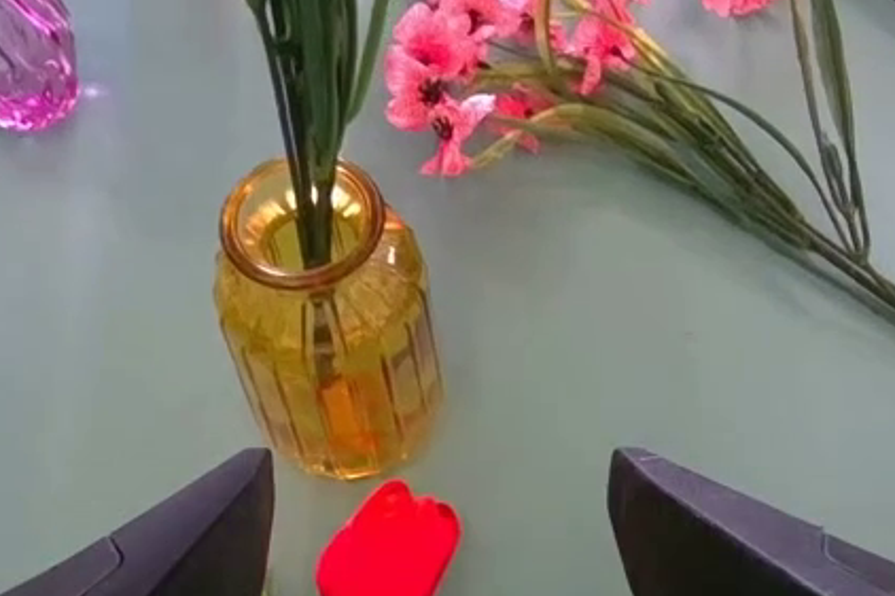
the red flower near (387, 558) left-right offset (cm; positive means right):
-1.2
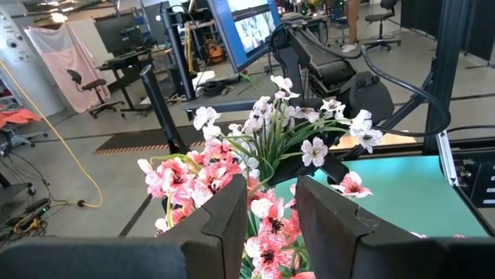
the pink blossoms near (193, 174) left-right offset (cm; count right as positive):
-6.0
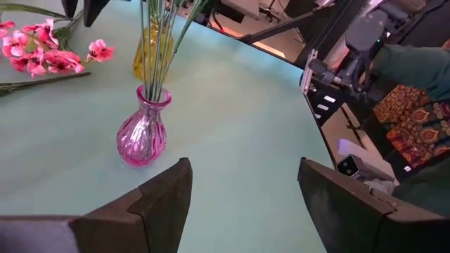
the pink vase near (143, 132) left-right offset (cm; use signs: + is right):
-10.9
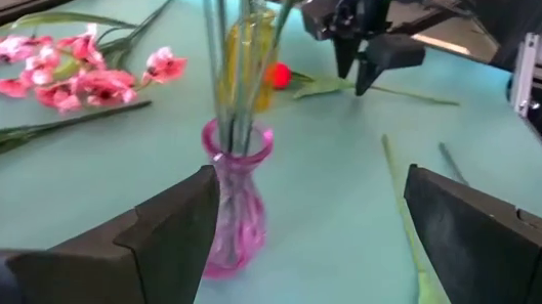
the pink vase near (232, 203) left-right offset (cm; count right as positive):
-3.9
